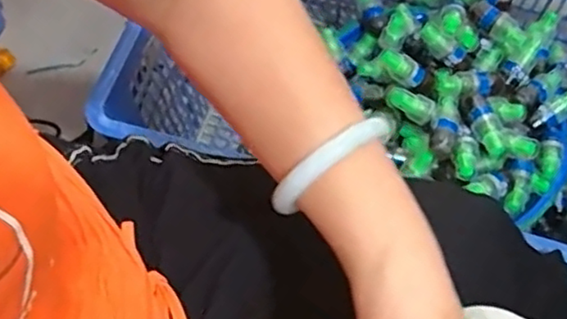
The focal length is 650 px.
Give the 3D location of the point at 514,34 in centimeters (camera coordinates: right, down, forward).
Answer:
(29.4, -15.8, 79.5)

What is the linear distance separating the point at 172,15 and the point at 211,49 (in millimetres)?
25

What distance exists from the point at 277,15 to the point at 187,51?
50 millimetres

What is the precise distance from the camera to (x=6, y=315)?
255mm

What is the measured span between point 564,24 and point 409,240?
0.70 m

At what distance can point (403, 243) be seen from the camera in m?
0.30

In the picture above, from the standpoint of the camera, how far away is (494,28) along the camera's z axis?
31.69 inches

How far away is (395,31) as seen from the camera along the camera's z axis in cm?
82.9

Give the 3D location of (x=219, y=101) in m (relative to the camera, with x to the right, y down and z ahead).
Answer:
(-0.034, -0.031, 0.343)

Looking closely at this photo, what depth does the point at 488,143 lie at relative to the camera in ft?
2.33

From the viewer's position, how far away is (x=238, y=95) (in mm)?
334

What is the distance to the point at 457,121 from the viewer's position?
728 mm

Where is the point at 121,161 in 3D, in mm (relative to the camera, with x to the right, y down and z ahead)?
(-126, 0, 516)

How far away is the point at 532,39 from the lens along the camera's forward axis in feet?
2.59

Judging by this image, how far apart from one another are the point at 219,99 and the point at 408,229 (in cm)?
11.9

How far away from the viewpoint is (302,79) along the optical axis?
331 mm

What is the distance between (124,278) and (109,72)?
285mm
